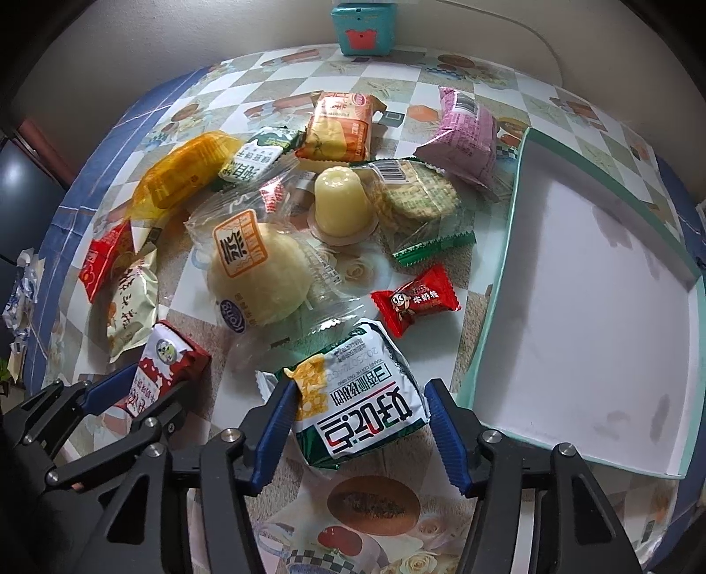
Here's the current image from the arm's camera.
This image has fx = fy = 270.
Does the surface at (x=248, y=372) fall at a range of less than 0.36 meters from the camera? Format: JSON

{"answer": true}

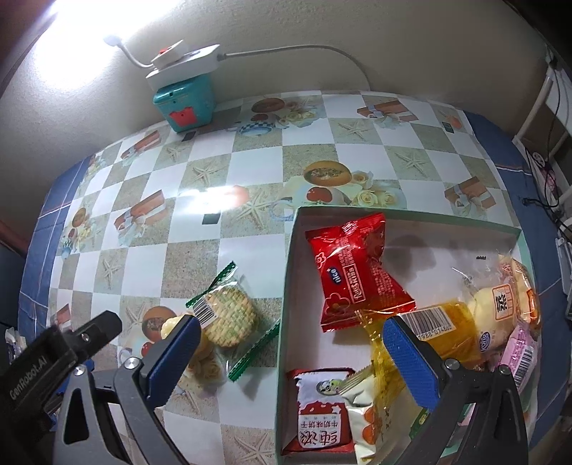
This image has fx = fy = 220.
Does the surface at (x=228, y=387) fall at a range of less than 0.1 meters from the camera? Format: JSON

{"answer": false}

